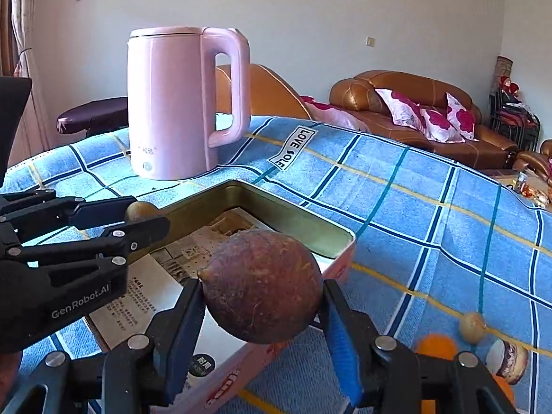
Operator: Looking at the large brownish-purple fruit located at x=262, y=280, how wide is it? Measure in metres.
Robot: Roughly 0.045 metres.
